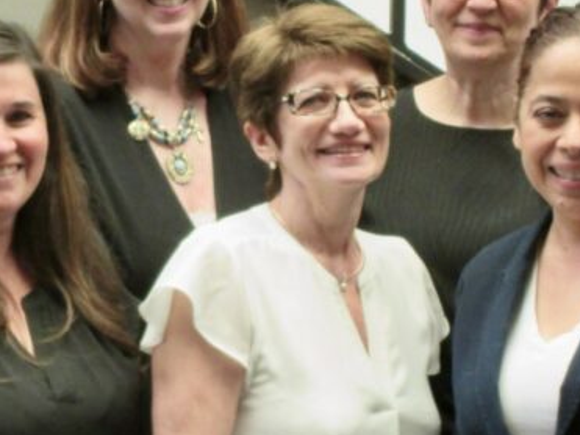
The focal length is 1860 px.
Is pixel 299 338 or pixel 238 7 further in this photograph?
pixel 238 7

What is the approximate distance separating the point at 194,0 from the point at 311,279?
2.10ft

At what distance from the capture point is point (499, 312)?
2.36m

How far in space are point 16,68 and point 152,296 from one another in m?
0.35

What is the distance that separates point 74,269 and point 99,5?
606 millimetres

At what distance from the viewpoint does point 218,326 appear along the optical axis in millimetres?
2401

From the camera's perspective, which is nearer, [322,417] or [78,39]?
[322,417]

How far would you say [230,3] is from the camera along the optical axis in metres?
3.03

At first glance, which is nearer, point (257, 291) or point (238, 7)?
point (257, 291)

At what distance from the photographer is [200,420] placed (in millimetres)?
2388

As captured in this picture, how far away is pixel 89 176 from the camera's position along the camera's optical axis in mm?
2809

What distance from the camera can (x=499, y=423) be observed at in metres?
2.30

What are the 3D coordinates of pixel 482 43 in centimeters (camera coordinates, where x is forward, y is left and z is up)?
(284, -29, 26)

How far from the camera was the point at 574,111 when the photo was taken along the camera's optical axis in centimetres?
228

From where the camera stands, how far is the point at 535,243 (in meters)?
2.41

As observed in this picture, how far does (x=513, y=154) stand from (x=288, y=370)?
24.7 inches

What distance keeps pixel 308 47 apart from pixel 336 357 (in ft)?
1.36

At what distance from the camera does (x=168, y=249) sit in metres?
2.77

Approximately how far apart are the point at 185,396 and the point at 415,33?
103 inches

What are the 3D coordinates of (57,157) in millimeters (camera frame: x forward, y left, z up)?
(2547, 320, 83)

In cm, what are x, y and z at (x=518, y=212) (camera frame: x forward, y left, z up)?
(279, -34, 1)
